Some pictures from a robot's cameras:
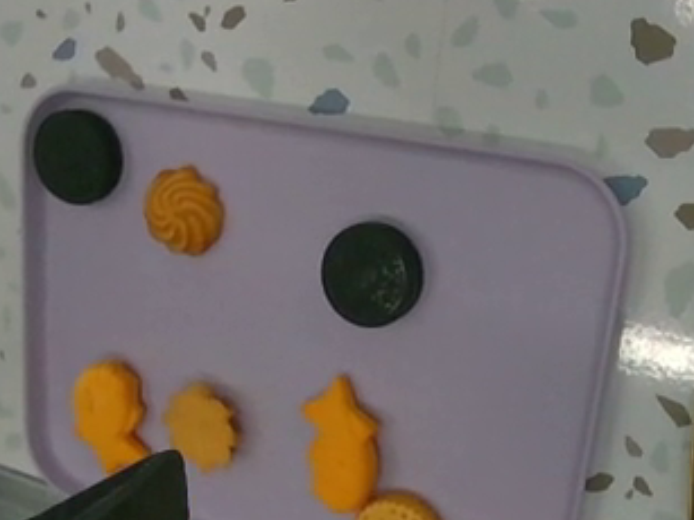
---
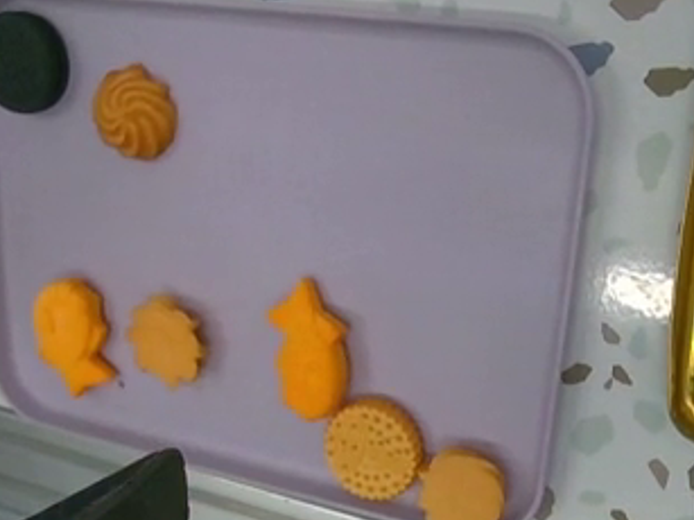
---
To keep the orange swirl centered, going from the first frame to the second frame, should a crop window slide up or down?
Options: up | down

up

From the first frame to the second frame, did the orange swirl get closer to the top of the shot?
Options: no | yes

yes

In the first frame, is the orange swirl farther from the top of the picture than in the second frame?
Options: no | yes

yes

